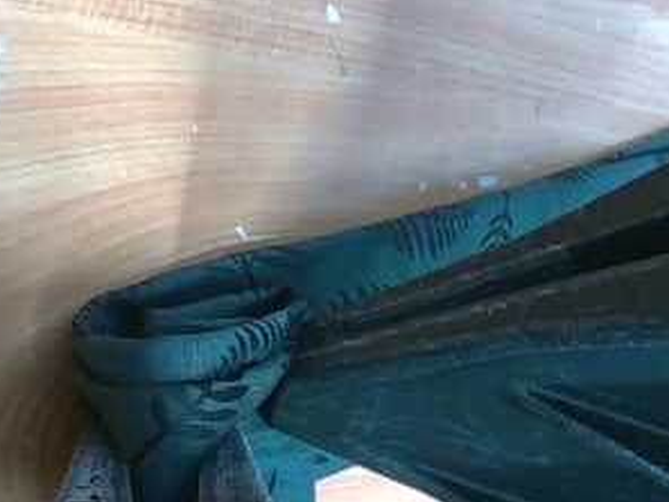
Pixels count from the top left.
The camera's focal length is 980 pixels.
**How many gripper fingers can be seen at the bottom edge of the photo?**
Two gripper fingers can be seen at the bottom edge.

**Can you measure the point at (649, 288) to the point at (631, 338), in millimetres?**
About 7 mm.

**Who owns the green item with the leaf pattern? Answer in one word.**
Unknown

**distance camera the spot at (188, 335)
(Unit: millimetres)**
About 129 mm.

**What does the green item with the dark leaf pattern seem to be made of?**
Fabric

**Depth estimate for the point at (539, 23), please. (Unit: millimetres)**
About 230 mm.

